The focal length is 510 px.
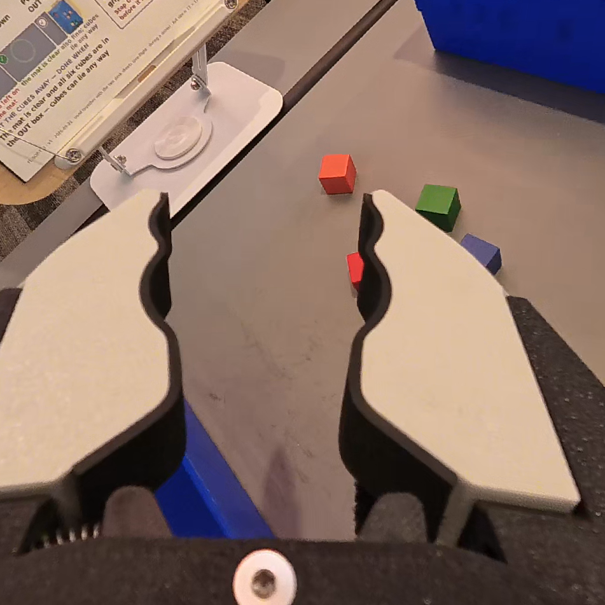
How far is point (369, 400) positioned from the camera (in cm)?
7.6

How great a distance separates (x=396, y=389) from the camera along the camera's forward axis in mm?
78

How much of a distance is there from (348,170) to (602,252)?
0.651 feet

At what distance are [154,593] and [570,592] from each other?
42mm

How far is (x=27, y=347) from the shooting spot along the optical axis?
0.079m

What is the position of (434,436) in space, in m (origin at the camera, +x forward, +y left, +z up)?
(0.073, -0.017, -0.016)

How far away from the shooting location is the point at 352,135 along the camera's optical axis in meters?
0.480

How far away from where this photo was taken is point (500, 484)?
0.068 m

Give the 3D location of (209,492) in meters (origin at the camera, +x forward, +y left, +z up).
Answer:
(0.280, 0.050, -0.093)

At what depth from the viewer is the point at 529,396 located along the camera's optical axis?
79 millimetres

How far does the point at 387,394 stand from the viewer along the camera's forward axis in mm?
77

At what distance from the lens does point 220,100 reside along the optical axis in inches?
22.50

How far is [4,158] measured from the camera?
1.252 feet

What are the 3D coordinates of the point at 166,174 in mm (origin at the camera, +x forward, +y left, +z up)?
(550, 155, 149)
